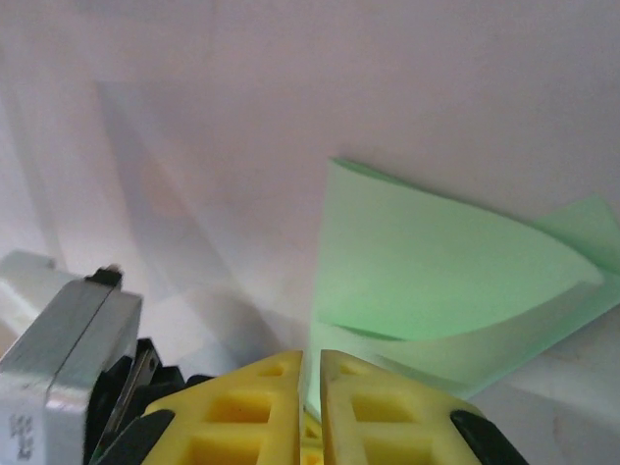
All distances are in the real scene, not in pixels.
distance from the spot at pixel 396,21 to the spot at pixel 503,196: 0.050 meters
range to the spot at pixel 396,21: 0.095 meters
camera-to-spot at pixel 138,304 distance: 0.126 meters
